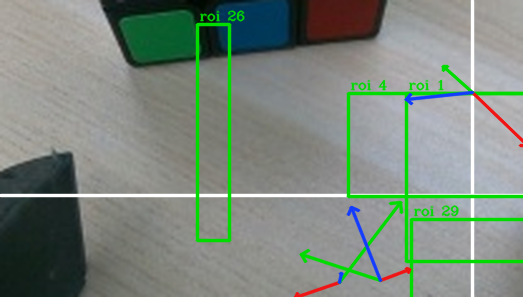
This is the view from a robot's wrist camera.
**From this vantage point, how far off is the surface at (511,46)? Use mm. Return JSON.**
{"estimate_mm": 119}

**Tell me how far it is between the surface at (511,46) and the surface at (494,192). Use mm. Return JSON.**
{"estimate_mm": 37}

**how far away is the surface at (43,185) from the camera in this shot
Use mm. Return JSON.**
{"estimate_mm": 70}

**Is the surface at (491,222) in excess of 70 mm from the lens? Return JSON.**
{"estimate": true}

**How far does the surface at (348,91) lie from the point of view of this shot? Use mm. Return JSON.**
{"estimate_mm": 115}

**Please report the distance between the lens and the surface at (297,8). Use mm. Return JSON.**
{"estimate_mm": 110}

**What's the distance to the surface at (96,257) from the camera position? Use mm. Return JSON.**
{"estimate_mm": 101}

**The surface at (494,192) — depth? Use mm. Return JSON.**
{"estimate_mm": 104}

